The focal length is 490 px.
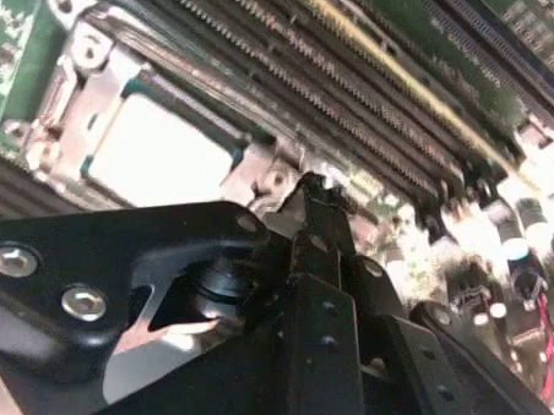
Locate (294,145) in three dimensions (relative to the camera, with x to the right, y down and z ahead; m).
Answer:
(0.006, -0.020, 0.159)

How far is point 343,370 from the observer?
0.246 ft

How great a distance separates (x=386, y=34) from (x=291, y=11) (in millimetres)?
27

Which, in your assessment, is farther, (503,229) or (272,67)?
(503,229)

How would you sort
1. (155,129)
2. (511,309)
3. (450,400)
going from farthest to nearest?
(511,309), (155,129), (450,400)

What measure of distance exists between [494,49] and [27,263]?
0.116m

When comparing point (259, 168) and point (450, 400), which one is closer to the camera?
point (450, 400)

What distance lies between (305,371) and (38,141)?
14.0 centimetres

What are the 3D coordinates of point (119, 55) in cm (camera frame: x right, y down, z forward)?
(-4.6, -4.4, 14.4)

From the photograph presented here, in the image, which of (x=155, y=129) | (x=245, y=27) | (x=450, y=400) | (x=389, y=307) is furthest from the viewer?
(x=155, y=129)

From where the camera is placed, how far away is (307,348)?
0.076 metres

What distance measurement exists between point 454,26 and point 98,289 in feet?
0.339

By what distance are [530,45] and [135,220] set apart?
0.365ft

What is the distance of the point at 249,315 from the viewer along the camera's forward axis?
11.0 cm

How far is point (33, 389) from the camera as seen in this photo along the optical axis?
0.211 ft

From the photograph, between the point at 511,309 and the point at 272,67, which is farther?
the point at 511,309

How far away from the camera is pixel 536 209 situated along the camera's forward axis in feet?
0.531

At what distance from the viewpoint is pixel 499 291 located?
7.19 inches

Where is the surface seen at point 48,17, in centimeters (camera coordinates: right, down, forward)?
(-6.8, -5.6, 14.7)

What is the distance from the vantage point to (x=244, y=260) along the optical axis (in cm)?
10.7

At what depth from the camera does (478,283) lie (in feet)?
0.596

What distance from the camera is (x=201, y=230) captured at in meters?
0.099

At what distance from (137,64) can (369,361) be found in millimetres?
107
